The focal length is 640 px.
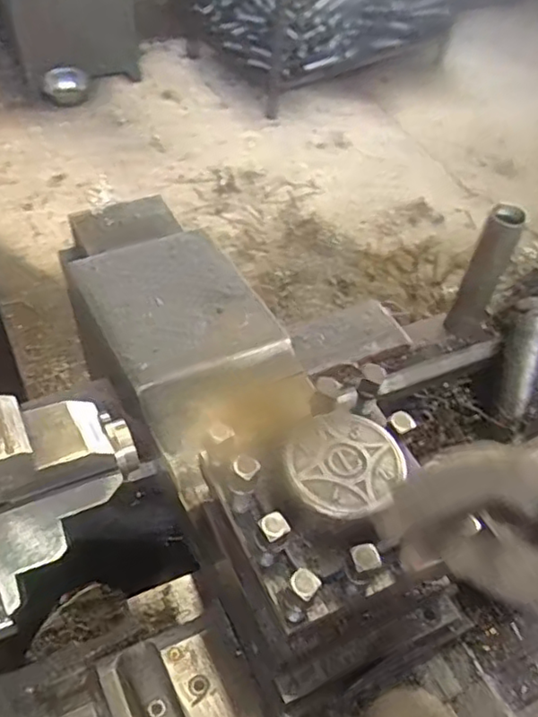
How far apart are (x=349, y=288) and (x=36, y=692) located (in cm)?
173.8

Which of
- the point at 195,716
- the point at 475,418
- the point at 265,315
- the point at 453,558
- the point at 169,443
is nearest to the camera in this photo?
the point at 453,558

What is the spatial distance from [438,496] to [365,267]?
1.987 metres

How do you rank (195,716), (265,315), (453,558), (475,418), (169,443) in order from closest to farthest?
(453,558) < (195,716) < (169,443) < (265,315) < (475,418)

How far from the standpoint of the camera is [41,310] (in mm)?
2020

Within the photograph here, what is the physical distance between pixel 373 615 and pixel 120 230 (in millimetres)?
572

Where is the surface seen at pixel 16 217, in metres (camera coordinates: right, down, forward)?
(-0.864, -0.472, 2.236)

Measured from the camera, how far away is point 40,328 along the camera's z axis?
6.450 ft

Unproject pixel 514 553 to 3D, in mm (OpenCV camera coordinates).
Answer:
(115, 92, 296)

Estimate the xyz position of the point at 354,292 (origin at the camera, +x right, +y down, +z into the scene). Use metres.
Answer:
(0.274, -0.203, 2.108)

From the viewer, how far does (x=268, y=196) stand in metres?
2.398

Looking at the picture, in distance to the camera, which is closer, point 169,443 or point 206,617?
point 206,617

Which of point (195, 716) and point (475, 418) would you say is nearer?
point (195, 716)

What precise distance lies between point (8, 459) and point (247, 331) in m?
0.340

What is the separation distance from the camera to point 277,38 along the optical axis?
2.616 meters

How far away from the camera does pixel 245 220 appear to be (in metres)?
2.374

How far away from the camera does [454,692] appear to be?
1.709 ft

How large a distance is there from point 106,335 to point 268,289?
139.6 centimetres

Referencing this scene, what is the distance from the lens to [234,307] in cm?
74.2

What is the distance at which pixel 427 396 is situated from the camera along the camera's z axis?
2.909 ft

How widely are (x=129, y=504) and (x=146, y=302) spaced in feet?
0.777

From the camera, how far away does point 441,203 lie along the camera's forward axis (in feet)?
8.197

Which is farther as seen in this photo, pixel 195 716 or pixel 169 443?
pixel 169 443
